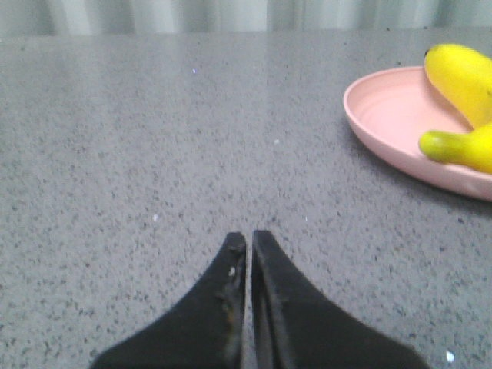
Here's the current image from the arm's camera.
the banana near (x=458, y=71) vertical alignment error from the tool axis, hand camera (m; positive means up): 0.038
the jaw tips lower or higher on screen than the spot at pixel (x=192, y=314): higher
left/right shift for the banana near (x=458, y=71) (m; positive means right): 0.174
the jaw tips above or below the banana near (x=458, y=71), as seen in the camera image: below
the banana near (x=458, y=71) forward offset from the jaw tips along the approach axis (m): 0.217
